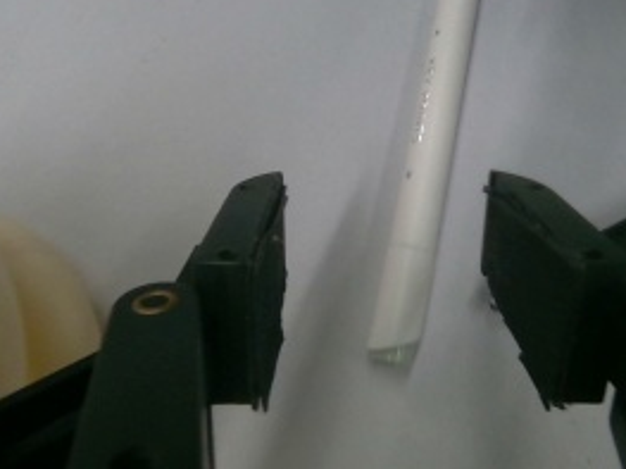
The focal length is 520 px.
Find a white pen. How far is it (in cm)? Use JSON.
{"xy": [427, 124], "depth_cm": 14.5}
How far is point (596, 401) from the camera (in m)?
0.076
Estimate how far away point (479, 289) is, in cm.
13.7
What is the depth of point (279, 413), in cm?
12.8
